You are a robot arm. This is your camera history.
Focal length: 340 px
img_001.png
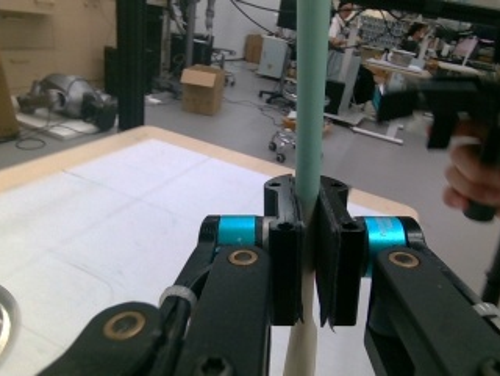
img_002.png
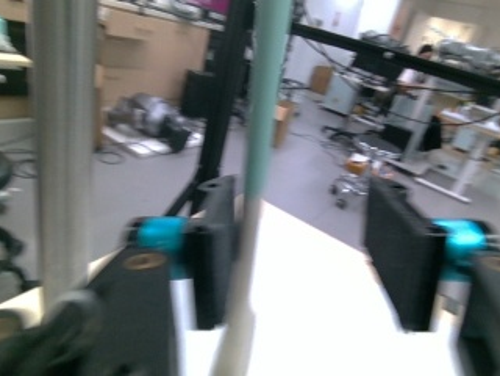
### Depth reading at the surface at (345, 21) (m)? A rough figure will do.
Depth: 4.5 m.

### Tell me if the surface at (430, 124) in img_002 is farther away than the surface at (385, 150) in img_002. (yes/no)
Yes.

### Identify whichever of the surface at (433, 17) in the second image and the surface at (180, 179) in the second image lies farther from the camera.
I think the surface at (433, 17) in the second image.

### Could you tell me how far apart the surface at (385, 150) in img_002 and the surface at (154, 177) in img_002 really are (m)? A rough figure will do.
It comes to 1.4 m.

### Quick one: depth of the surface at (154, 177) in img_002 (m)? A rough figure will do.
Somewhere near 2.0 m.

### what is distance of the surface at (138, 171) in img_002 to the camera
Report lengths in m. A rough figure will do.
It's 2.1 m away.

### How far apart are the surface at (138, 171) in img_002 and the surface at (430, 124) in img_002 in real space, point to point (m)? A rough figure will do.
They're about 2.9 m apart.

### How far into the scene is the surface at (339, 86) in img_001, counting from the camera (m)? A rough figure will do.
It's about 3.4 m away.

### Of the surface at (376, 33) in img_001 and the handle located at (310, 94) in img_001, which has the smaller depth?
The handle located at (310, 94) in img_001 is closer.

